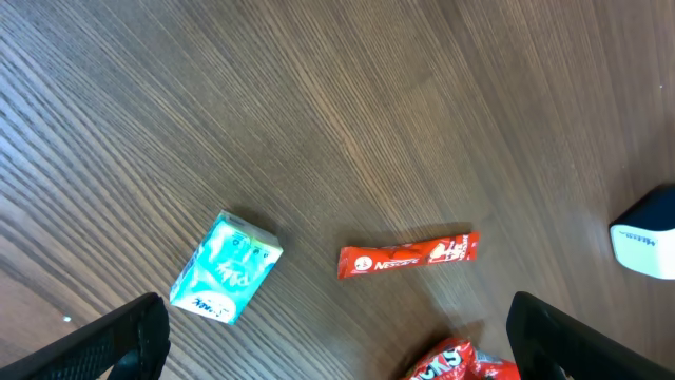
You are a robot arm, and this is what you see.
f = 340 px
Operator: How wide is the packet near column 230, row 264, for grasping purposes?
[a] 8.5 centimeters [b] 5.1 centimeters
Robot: b
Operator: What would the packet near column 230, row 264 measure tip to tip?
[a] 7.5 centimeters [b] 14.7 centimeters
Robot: a
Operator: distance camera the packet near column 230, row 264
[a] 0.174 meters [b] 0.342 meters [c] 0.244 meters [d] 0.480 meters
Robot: c
